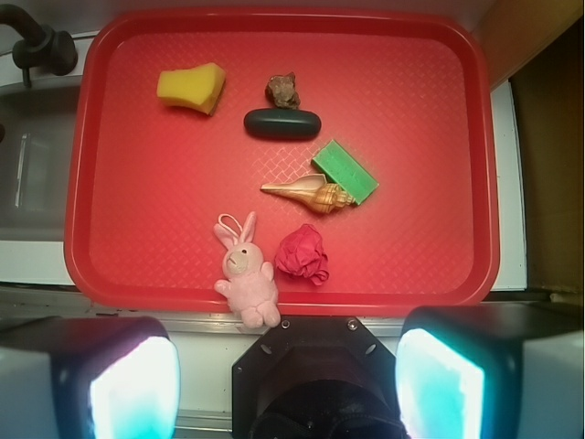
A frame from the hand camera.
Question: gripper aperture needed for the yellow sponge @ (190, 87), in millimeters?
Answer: It measures about 39 mm.

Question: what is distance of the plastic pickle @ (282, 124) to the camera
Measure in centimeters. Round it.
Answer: It's about 28 cm away.

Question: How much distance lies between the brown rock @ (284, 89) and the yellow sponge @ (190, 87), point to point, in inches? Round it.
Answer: roughly 3 in

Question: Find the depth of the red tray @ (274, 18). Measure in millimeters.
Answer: Around 300 mm.

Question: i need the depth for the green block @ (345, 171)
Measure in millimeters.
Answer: Maybe 280 mm.

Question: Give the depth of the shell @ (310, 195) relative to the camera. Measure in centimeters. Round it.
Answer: The depth is 27 cm.

